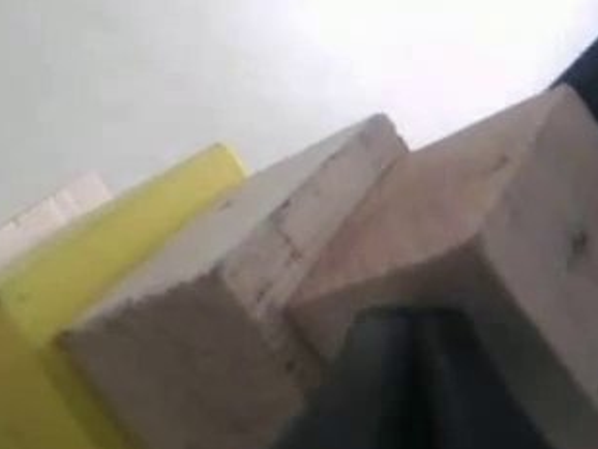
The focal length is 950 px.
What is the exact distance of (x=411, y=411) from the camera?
98 millimetres

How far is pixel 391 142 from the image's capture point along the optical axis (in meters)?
0.171

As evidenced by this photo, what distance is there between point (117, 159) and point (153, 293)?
8.54 inches

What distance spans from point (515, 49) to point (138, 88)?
0.868ft

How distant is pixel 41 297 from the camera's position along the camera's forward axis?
0.175 meters

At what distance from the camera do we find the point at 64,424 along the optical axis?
0.178 metres

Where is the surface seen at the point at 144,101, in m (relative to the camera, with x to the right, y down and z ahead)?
(-0.060, -0.048, 0.375)

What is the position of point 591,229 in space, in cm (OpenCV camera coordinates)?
(4.2, 0.1, 13.5)

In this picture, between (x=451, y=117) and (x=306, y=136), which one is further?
(x=451, y=117)

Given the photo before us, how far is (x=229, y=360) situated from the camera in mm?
148

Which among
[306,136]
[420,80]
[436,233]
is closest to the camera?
[436,233]

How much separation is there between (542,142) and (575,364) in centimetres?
3.3

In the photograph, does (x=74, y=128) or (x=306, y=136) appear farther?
(x=306, y=136)

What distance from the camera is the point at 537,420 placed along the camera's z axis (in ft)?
0.420

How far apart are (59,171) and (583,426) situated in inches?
10.04

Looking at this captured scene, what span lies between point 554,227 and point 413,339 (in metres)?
0.034

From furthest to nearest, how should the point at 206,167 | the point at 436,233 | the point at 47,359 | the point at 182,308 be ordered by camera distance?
the point at 206,167, the point at 47,359, the point at 182,308, the point at 436,233

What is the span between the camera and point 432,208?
0.447 ft

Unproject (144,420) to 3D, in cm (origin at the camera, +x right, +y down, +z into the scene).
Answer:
(-2.6, 3.3, 17.0)

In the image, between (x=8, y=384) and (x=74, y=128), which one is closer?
(x=8, y=384)

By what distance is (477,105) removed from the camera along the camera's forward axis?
1.679 ft

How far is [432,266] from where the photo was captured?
123 millimetres

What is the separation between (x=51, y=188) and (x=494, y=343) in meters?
0.245
